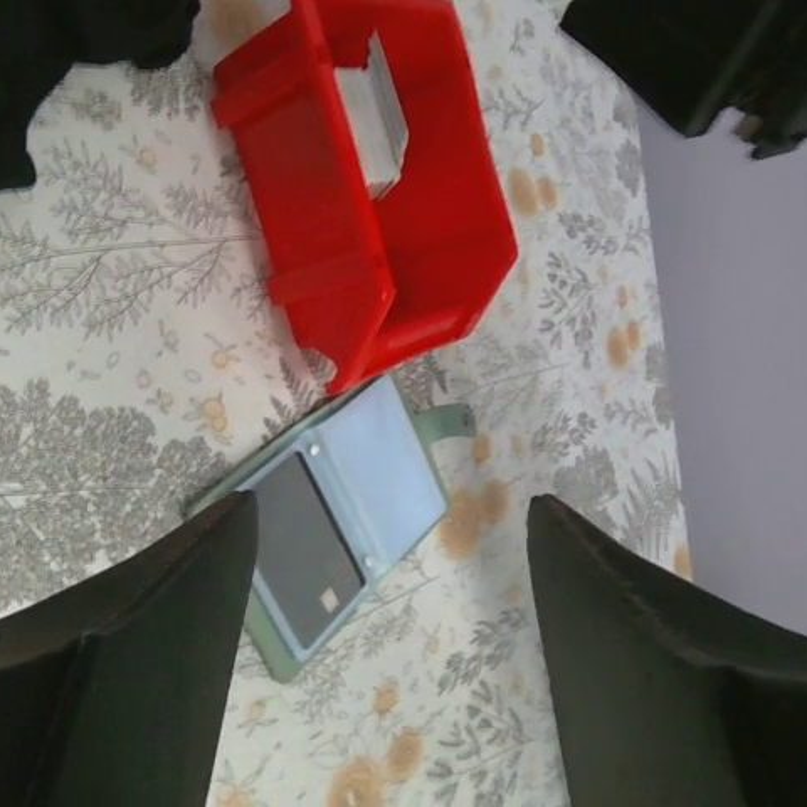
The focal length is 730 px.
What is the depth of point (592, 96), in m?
0.670
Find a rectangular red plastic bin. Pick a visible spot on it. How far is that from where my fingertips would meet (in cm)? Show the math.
Where the fingertips would meet: pixel (393, 502), depth ≈ 14.9 cm
Rectangular red plastic bin: pixel (367, 256), depth ≈ 31.5 cm
Ahead = object depth − fingertip depth = 31.5 − 14.9 = 16.6 cm
Right of the fingertips ≈ -1.4 cm
Down from the fingertips ≈ -8.6 cm
Straight-line distance = √(ahead² + right² + down²) = √(16.6² + (-1.4)² + (-8.6)²) = 18.7 cm
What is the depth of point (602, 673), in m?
0.093
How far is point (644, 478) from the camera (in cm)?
68.4
